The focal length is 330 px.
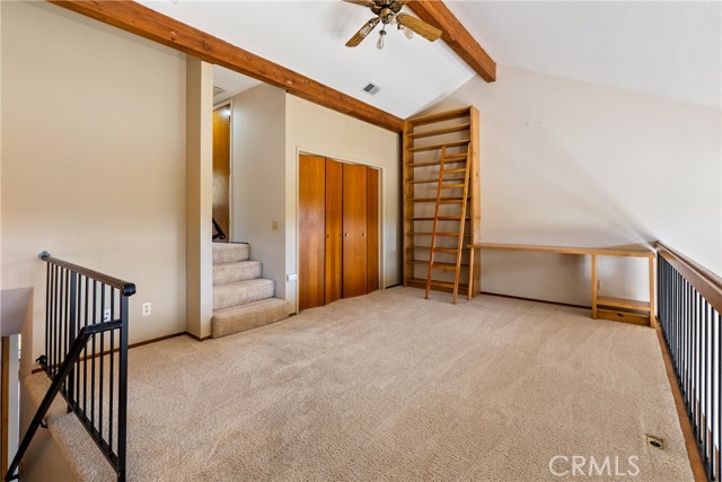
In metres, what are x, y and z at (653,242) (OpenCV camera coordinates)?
(3.28, 0.01, 3.68)

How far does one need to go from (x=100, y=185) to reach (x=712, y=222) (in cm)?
586

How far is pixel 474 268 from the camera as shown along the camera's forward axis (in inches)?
187

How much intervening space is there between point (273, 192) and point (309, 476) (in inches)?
120

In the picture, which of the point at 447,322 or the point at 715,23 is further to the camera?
the point at 447,322

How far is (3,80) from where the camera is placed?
2297mm

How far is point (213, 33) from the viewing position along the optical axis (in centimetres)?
290

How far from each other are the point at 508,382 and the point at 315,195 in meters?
2.95

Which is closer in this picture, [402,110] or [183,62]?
[183,62]

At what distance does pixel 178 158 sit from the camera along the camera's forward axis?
3.19 m

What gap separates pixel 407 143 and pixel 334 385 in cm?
426

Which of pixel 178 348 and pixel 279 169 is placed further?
pixel 279 169

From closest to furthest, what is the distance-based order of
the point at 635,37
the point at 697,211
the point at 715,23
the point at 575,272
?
1. the point at 715,23
2. the point at 635,37
3. the point at 697,211
4. the point at 575,272

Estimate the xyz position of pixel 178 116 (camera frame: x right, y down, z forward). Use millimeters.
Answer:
(-1771, -1206, 3188)

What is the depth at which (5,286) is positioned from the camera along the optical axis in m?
2.34

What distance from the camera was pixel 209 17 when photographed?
274 cm

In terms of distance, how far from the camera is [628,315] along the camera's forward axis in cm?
352

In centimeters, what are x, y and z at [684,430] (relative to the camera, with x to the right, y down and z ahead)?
(168, 99, 171)

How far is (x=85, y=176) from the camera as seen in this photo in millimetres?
2643

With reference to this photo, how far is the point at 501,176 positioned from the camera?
4.69 meters

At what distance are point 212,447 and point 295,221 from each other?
2.60 m

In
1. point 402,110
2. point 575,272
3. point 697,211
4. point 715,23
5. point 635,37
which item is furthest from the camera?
point 402,110

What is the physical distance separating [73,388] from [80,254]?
1121 mm
